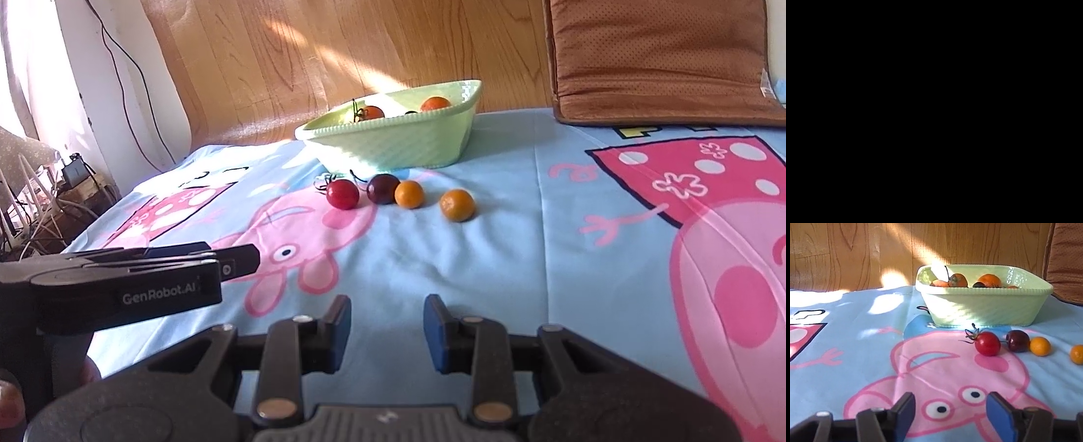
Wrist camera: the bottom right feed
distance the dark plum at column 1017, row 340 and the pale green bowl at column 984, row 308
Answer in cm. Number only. 6.0
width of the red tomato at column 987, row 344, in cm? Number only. 2.7
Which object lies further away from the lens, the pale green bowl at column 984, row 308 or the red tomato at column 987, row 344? pale green bowl
